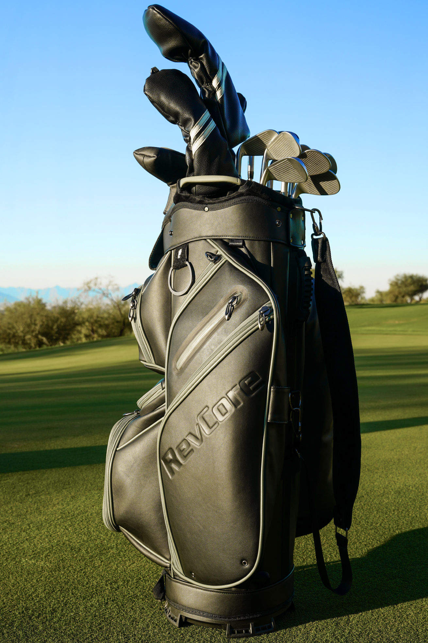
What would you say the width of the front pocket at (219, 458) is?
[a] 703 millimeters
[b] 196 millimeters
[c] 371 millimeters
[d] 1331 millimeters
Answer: [b] 196 millimeters
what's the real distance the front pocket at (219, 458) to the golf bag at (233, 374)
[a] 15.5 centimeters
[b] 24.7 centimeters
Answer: [a] 15.5 centimeters
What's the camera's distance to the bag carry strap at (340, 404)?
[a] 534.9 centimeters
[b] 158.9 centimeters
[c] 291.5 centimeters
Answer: [b] 158.9 centimeters
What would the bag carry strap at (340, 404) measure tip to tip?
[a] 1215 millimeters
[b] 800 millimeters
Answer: [b] 800 millimeters
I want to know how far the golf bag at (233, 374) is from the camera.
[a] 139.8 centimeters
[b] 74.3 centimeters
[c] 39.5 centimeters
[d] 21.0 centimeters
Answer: [a] 139.8 centimeters
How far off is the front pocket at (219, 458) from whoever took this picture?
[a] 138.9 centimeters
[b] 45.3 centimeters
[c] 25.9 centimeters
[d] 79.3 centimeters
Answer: [a] 138.9 centimeters
